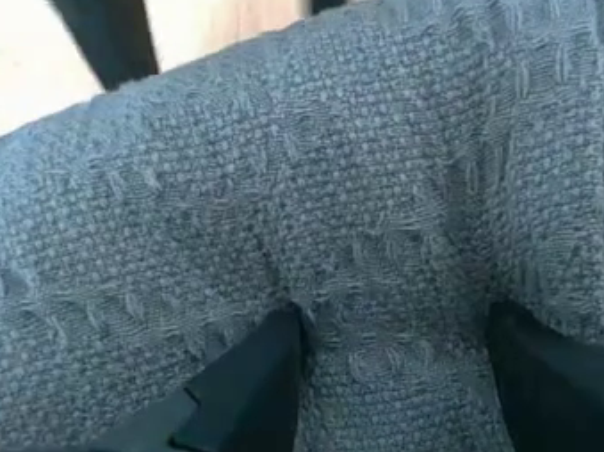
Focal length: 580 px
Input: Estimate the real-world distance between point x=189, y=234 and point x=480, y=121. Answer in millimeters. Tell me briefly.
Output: They're about 52 millimeters apart.
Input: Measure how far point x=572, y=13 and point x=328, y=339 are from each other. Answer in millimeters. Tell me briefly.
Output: Just about 67 millimeters.
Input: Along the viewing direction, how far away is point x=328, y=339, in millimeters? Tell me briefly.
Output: Looks like 102 millimeters.
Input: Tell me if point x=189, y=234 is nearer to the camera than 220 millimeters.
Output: yep
